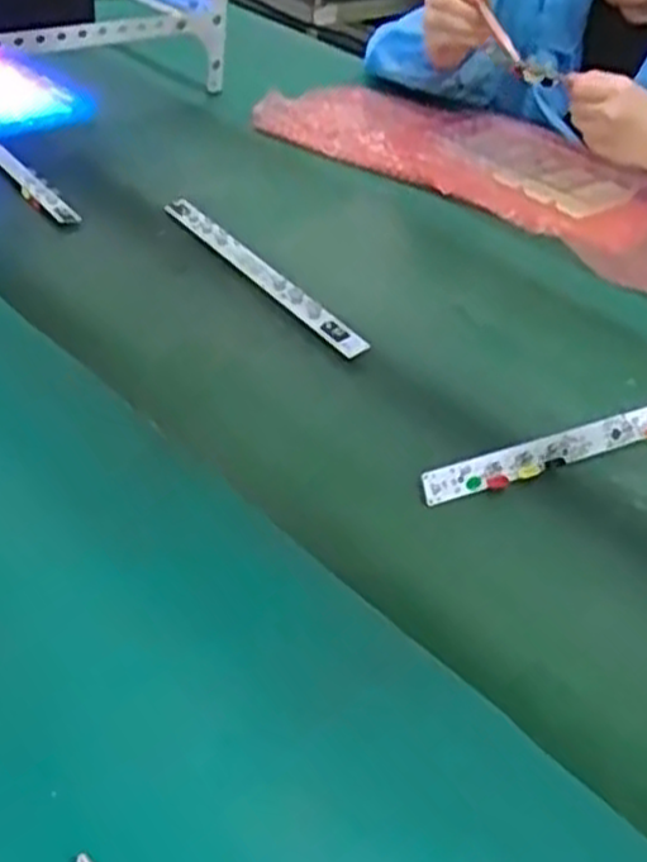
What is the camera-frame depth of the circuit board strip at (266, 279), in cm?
77.7
